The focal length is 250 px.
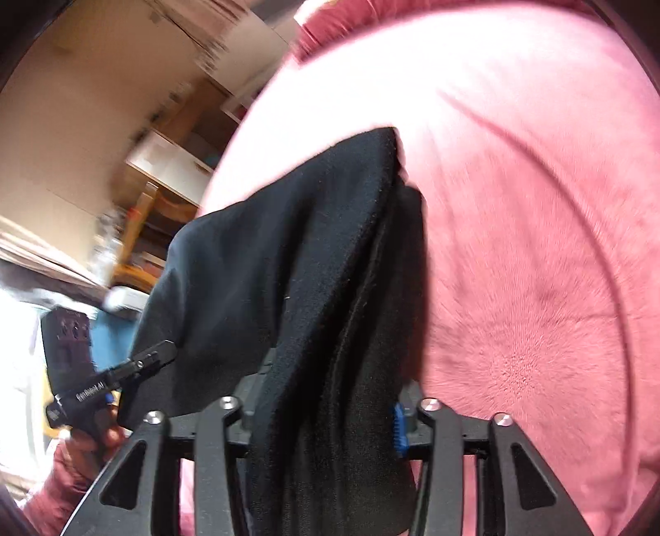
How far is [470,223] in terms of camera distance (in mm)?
112

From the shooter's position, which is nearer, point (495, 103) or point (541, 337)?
point (541, 337)

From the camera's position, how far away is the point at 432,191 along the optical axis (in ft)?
0.432

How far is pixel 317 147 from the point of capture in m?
0.223

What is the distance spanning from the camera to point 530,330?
3.15 inches

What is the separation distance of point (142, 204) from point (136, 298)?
55.5 cm

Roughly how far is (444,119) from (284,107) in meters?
0.340

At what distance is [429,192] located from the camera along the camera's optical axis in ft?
0.434

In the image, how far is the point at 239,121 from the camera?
50.96 inches

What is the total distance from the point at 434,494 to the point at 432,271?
0.098 meters

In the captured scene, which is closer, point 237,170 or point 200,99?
point 237,170

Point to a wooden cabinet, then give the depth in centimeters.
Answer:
(173, 165), 108.0 centimeters

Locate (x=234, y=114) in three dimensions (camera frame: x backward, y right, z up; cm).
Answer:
(-125.4, -60.3, 110.5)

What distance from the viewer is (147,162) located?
0.945 meters

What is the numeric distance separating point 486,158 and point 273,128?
1.104 ft

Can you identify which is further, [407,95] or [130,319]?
[130,319]

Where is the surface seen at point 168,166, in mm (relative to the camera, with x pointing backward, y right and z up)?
(-1048, -866, 657)

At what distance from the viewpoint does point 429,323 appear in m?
0.108
